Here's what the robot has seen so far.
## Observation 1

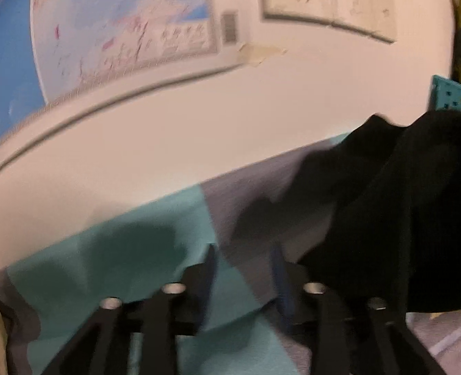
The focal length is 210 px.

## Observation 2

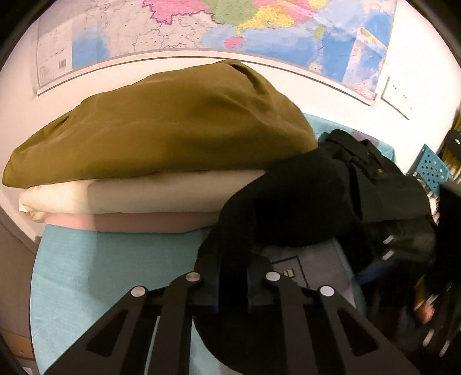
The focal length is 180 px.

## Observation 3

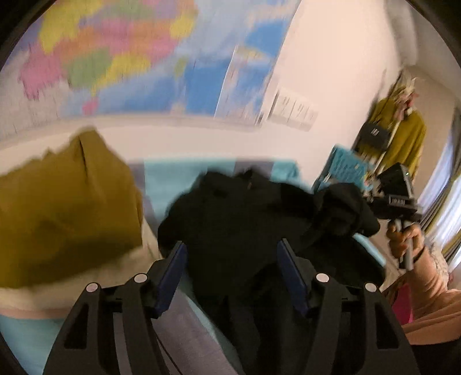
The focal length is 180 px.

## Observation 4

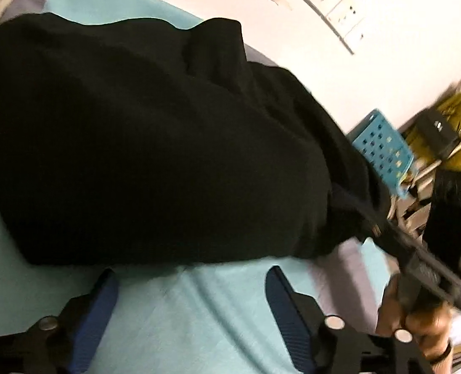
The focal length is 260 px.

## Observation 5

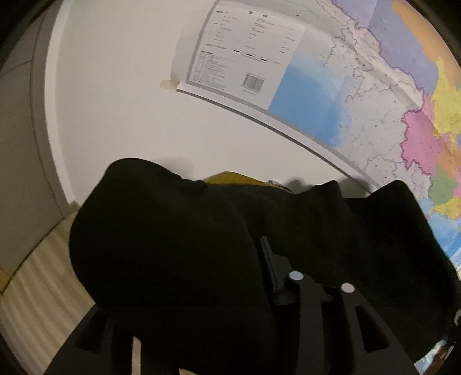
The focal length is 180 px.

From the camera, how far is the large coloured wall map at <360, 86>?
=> The large coloured wall map at <360, 86> has a depth from the camera of 144mm.
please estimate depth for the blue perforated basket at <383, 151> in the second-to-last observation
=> The camera depth at the blue perforated basket at <383, 151> in the second-to-last observation is 745mm.
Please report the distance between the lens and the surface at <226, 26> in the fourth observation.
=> The camera is separated from the surface at <226, 26> in the fourth observation by 223mm.
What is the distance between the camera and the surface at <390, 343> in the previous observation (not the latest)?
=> The surface at <390, 343> in the previous observation (not the latest) sits 67mm from the camera.
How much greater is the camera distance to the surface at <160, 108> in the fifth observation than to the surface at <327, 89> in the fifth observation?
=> The range offset of the surface at <160, 108> in the fifth observation beyond the surface at <327, 89> in the fifth observation is 99mm.
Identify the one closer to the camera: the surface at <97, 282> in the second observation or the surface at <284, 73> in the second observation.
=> Of the surface at <97, 282> in the second observation and the surface at <284, 73> in the second observation, the one in front from the camera's view is the surface at <97, 282> in the second observation.
